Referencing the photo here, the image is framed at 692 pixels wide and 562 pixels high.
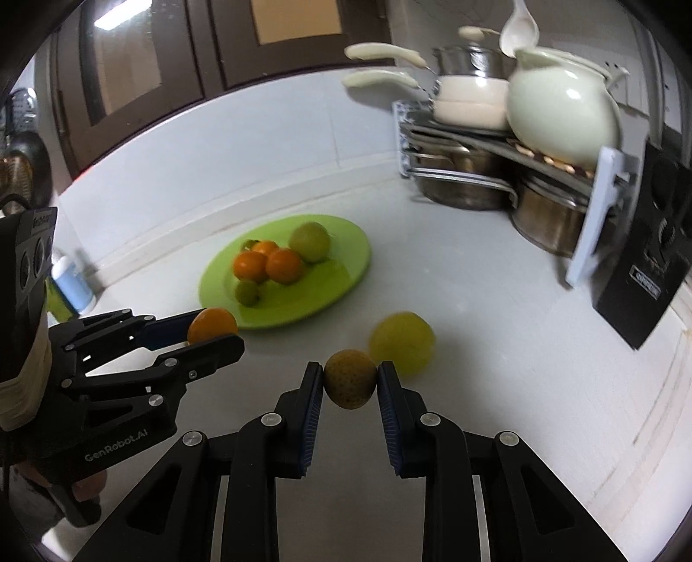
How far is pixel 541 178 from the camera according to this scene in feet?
0.816

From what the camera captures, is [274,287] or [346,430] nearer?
[346,430]

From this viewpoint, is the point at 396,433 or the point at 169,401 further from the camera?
the point at 169,401

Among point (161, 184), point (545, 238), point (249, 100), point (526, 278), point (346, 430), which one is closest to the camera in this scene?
point (346, 430)

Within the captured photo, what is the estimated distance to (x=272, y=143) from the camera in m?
0.407

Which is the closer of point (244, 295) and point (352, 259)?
point (244, 295)

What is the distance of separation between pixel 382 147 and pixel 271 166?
223mm

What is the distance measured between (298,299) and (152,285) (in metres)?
0.304

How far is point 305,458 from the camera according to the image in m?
0.067

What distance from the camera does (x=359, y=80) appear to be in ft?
1.118

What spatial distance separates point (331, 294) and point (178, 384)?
0.578 feet

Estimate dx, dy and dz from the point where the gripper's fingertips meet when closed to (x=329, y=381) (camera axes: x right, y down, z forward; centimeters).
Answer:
(-1.0, 0.0, -1.5)

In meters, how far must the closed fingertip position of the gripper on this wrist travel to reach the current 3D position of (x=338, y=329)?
0.122

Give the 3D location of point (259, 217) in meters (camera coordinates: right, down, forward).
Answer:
(-0.171, -0.154, 0.473)

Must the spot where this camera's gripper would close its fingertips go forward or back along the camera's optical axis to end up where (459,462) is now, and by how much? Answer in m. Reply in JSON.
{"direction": "back", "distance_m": 0.076}

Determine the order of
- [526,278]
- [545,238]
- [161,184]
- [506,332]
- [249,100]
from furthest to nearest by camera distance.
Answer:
[161,184], [249,100], [545,238], [526,278], [506,332]

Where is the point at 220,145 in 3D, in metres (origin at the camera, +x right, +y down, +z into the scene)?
(-0.228, -0.269, 0.374)

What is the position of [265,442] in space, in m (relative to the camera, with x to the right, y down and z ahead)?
(-0.023, 0.040, 0.063)

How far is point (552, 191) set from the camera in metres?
0.238

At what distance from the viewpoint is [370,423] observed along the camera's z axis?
0.180 m

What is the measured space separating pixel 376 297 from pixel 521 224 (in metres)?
0.246

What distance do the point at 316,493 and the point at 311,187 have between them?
0.478m

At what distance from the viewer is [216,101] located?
1.046 feet

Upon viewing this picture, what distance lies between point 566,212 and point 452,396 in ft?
0.883

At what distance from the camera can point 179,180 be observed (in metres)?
0.382

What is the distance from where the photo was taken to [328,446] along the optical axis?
17.1cm

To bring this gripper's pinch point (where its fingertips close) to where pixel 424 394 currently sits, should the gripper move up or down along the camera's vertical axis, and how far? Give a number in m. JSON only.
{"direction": "down", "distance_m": 0.038}
